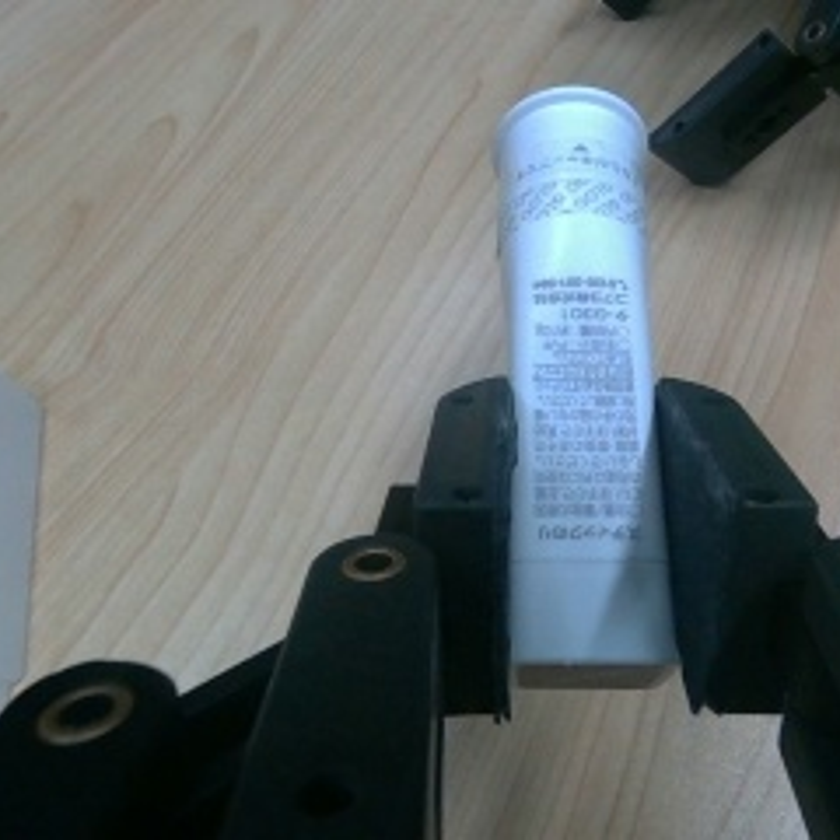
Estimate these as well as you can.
The physical width of the white printed tube comes out to 0.018 metres.
The white printed tube is at a depth of 0.090 metres.
